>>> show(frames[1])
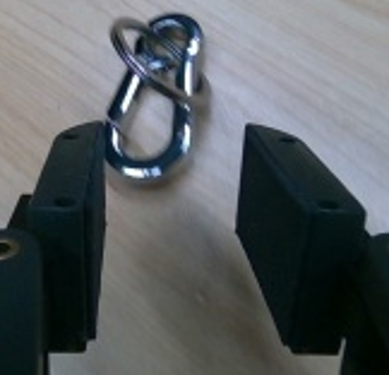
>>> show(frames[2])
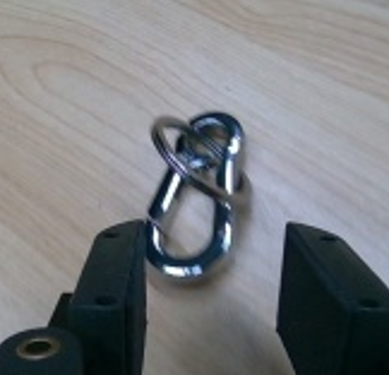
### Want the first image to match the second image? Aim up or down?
Up.

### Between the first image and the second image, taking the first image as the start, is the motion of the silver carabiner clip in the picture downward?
Yes.

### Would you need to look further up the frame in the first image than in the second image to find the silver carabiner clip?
Yes.

